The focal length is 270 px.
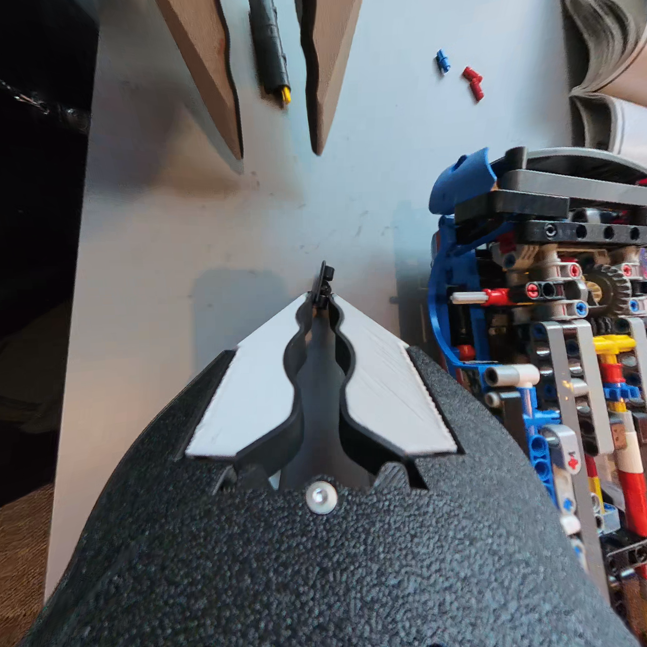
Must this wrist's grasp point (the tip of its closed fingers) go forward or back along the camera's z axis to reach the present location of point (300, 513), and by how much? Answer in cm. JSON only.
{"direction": "back", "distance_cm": 10.4}

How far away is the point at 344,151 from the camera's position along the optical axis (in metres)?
0.173

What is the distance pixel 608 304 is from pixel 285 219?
0.526 ft

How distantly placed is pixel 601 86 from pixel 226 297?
32.5 centimetres

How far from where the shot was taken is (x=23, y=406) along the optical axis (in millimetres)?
217

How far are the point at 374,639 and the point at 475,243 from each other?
0.439 feet

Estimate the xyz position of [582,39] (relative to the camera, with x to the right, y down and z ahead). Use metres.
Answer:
(0.235, -0.257, 0.246)

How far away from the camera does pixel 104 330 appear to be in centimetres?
12.9

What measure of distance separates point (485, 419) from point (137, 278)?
157 millimetres

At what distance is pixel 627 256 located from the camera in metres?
0.121

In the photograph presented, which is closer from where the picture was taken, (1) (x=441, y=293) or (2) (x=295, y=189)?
(1) (x=441, y=293)

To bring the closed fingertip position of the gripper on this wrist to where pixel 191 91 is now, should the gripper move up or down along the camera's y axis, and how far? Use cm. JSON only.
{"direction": "up", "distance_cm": 11.8}

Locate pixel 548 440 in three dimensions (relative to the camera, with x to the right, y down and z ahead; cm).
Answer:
(8.2, 4.3, 9.9)

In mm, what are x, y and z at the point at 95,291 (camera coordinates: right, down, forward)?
(-109, -15, 130)

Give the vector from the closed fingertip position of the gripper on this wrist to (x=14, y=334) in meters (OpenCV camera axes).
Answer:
(-0.216, 0.022, 0.037)

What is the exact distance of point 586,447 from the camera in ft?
0.360

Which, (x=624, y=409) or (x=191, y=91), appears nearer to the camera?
(x=624, y=409)

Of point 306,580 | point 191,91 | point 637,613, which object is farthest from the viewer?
point 191,91

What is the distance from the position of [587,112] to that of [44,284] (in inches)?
16.81

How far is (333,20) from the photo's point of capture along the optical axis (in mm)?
105

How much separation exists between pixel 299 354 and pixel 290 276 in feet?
0.209

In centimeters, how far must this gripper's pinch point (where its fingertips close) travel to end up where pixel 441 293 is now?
6.2

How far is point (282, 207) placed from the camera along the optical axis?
0.159 meters

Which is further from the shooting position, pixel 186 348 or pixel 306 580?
pixel 186 348

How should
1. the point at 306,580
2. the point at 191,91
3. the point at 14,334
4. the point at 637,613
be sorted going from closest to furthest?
the point at 306,580 < the point at 637,613 < the point at 191,91 < the point at 14,334

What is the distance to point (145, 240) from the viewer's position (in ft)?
0.454

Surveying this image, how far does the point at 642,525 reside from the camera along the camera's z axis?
10.7cm
